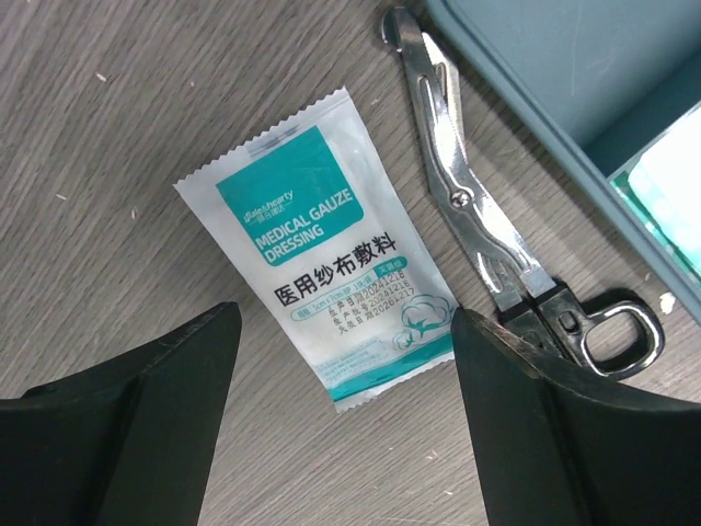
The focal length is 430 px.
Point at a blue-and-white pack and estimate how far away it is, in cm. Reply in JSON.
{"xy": [300, 205], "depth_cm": 13.7}
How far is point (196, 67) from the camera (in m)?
0.125
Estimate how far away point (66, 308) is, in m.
0.160
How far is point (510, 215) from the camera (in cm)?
13.6
